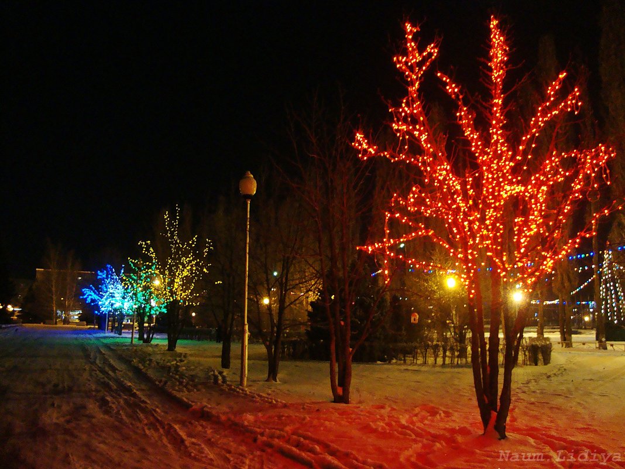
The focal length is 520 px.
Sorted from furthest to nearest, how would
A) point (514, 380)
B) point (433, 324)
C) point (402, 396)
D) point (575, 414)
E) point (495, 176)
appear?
point (433, 324) > point (514, 380) > point (402, 396) > point (575, 414) > point (495, 176)

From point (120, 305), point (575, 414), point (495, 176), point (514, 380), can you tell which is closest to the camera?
point (495, 176)

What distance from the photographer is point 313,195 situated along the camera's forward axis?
11133 mm

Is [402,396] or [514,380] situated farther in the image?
[514,380]

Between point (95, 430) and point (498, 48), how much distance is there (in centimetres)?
862

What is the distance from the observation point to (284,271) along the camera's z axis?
1555 cm

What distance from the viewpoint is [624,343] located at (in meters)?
37.7

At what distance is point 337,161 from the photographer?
10891mm

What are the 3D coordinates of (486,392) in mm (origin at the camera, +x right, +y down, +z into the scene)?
(2597, 2357, 7770)

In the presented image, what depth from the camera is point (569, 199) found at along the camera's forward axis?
290 inches

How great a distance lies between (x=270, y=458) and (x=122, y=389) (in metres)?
7.13

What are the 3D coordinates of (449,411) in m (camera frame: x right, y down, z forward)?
(2.68, 3.45, 10.16)

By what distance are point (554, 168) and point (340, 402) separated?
616 centimetres

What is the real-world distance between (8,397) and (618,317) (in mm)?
53707

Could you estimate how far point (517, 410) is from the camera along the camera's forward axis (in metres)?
10.5

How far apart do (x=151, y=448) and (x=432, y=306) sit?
22.4 metres

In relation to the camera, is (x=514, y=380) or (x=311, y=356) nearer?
(x=514, y=380)

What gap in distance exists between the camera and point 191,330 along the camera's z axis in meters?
44.3

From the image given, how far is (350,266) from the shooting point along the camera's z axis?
2102cm

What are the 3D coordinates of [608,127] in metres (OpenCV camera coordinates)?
(13.28, -4.80, 23.33)

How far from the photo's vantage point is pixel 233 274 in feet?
59.3

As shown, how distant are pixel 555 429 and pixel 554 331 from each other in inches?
2419
